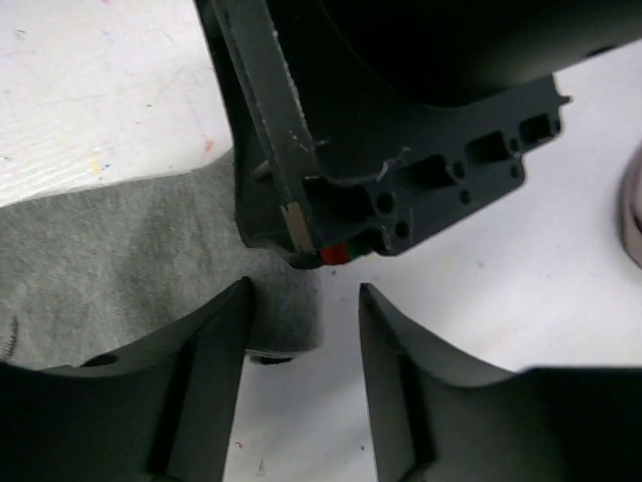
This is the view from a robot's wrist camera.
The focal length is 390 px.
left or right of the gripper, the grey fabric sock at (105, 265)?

left

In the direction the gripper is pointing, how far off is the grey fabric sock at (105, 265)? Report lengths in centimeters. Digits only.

1.4

